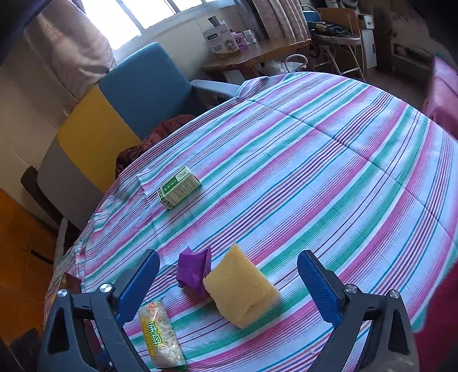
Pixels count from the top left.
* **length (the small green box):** 2.8 inches
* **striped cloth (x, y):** <329, 160>
